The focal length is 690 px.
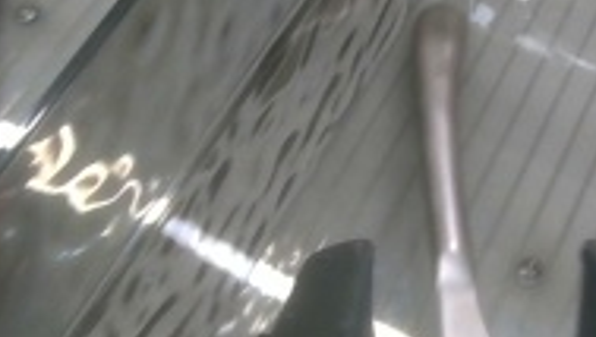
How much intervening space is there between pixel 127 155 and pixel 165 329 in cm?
4.6

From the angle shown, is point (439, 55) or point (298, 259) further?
point (439, 55)

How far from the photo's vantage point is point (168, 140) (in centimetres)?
20.1

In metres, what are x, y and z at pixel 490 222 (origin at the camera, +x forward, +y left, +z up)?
(0.211, -0.061, -0.017)

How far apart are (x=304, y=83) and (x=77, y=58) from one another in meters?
0.052

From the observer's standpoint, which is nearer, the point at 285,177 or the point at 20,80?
the point at 285,177

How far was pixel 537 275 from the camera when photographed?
203 millimetres

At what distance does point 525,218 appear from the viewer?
21.1 centimetres

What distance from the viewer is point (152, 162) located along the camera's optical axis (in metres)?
0.197

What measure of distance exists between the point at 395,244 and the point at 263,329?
48 millimetres

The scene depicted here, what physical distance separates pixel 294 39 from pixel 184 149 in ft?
0.215

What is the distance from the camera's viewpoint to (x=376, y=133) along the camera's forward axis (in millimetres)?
226

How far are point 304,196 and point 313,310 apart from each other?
0.134 metres

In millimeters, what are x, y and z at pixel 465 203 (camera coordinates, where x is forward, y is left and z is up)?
(212, -53, -11)

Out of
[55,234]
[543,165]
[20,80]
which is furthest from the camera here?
[20,80]

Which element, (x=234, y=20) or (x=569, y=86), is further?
(x=569, y=86)

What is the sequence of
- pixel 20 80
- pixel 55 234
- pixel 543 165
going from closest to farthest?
pixel 55 234
pixel 543 165
pixel 20 80

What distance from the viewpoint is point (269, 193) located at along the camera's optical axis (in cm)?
18.9

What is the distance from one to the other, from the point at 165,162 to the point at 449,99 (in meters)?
0.093

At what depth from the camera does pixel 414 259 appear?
0.680 ft

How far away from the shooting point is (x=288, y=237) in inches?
8.33

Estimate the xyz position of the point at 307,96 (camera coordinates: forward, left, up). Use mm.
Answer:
(183, -3, 18)

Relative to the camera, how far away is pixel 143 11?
163 mm
